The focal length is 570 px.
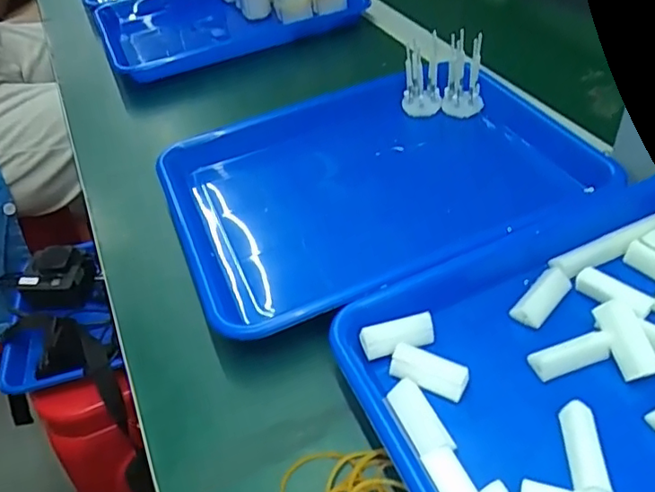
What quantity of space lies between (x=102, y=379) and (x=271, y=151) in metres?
0.353

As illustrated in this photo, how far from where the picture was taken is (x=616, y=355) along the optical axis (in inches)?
13.20

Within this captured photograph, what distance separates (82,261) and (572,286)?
25.70 inches

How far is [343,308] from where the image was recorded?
37.0 cm

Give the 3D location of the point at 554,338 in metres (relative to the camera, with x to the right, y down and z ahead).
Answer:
(0.143, 0.058, 0.358)

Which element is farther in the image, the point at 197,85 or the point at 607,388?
the point at 197,85

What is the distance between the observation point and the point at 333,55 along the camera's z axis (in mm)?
740

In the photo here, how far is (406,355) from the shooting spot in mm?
349

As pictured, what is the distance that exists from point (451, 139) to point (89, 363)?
19.55 inches

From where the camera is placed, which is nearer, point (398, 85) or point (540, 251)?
point (540, 251)

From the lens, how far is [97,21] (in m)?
0.837

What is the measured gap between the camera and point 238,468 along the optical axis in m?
0.332

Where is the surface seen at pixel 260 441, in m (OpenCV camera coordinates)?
(-0.040, 0.117, 0.340)

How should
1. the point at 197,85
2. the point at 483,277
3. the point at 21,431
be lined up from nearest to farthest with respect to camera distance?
the point at 483,277 < the point at 197,85 < the point at 21,431

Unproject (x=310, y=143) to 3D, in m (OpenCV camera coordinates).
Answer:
(-0.017, -0.098, 0.545)

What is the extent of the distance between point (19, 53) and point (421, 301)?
1.126m

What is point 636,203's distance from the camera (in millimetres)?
413

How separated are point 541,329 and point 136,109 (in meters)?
0.560

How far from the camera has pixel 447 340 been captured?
369 mm

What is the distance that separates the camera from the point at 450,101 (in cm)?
55.5

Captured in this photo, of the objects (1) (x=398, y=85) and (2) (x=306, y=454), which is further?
(1) (x=398, y=85)

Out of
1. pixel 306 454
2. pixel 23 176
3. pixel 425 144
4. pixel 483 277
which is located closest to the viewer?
pixel 306 454

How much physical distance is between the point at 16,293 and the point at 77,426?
220 mm
